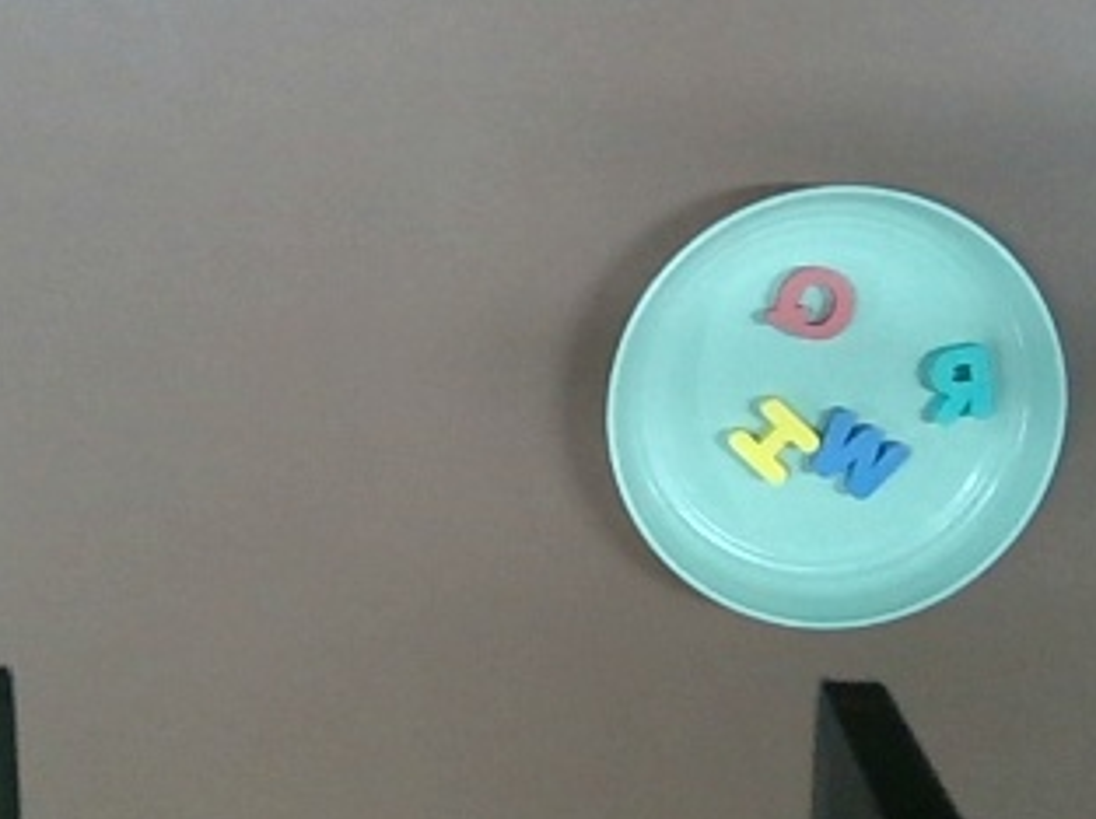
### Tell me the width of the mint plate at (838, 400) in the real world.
Maybe 20.1 centimetres.

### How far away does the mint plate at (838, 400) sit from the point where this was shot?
Its depth is about 60.7 centimetres.

